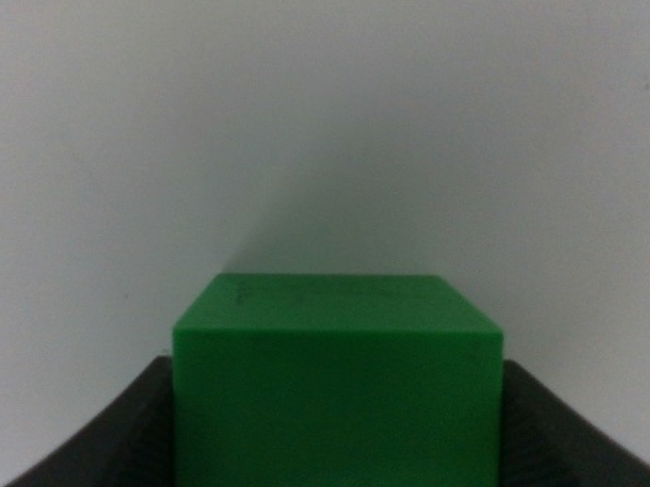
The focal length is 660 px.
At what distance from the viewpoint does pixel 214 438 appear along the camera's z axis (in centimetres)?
10.5

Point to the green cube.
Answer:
(338,413)

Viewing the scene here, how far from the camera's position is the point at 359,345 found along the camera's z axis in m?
0.104

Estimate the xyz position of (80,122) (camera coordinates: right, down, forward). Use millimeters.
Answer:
(-53, -26, 142)

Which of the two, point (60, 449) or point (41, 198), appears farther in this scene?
point (41, 198)

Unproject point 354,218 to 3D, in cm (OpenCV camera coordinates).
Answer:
(0.6, -0.5, 14.5)

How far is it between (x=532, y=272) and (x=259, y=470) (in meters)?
0.077

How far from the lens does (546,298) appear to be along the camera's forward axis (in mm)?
149

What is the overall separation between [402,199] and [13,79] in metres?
0.088

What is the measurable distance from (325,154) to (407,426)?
6.3 cm

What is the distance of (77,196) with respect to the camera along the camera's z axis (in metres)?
0.145

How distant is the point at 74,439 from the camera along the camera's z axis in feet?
0.283

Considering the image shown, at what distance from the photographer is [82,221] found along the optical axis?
0.145 meters

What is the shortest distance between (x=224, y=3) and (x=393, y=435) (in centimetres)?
9.3

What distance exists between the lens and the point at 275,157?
143 millimetres

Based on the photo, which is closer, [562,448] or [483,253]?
[562,448]

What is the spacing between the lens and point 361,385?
0.342 ft
